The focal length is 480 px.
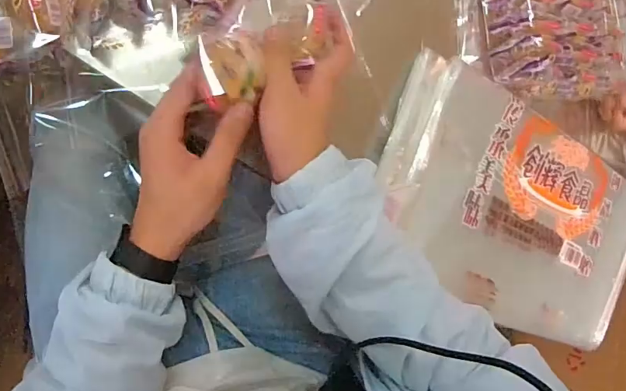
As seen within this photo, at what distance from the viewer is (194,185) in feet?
1.096

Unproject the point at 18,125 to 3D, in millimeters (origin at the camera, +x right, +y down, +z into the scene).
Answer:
(-241, -51, 334)

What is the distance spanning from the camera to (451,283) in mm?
498

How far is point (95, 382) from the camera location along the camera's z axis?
0.310 m

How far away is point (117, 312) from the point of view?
12.23 inches

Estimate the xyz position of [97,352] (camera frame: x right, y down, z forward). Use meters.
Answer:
(-0.157, 0.117, 0.311)

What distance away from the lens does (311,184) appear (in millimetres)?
349

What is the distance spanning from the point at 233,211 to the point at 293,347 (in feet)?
0.539

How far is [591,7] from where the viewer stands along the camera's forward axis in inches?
20.07

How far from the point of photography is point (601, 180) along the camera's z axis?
547 millimetres

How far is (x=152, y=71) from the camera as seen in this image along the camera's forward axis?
0.420 meters

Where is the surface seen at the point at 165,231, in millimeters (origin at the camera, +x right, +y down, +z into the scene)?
(-108, 27, 338)

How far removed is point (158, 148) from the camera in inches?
13.21
